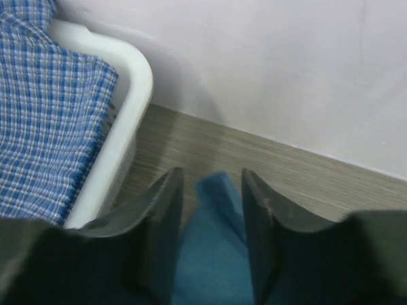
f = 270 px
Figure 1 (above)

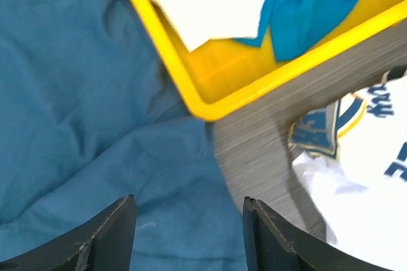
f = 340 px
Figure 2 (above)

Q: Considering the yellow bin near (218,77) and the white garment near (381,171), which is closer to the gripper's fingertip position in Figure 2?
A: the white garment
